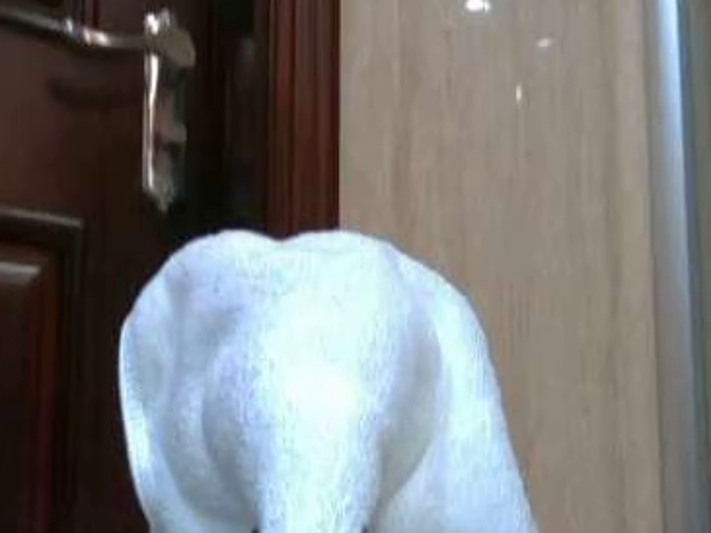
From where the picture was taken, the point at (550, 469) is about 66.4 cm away.
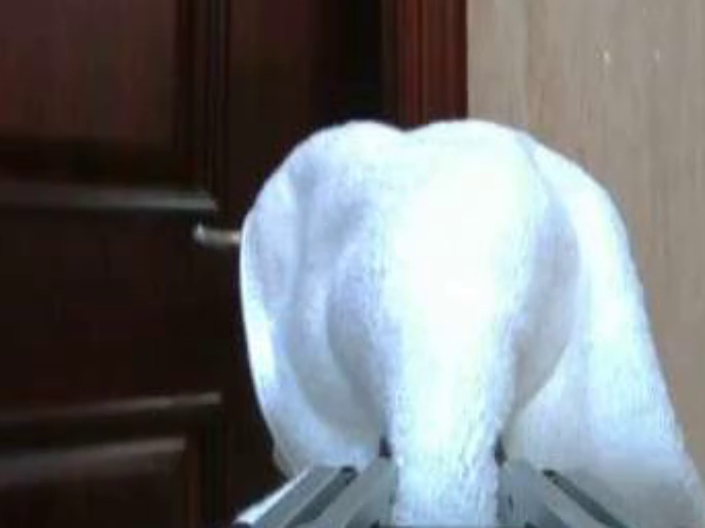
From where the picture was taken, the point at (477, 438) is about 19.3 cm away.
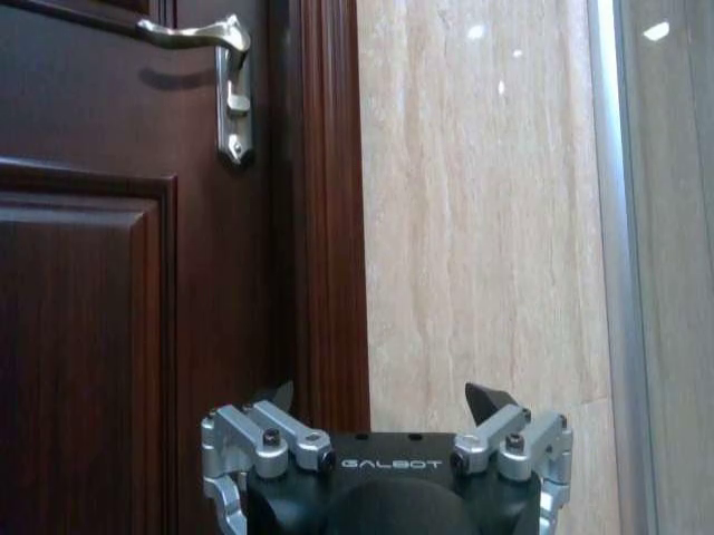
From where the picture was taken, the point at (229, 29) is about 43.9 cm away.
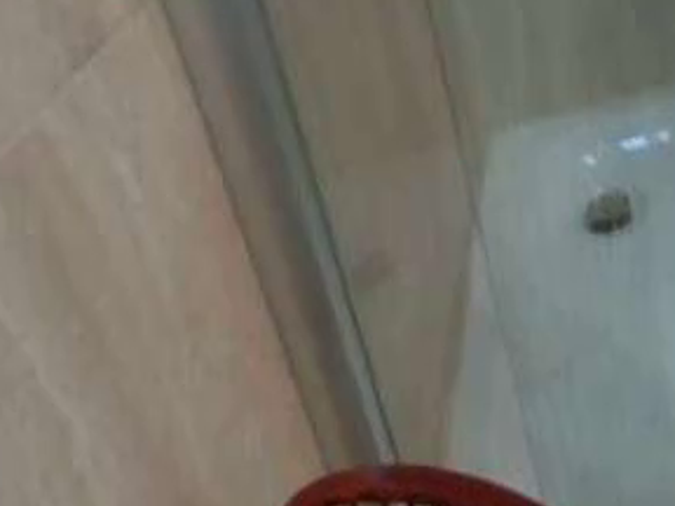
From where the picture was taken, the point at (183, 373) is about 39.9 cm away.
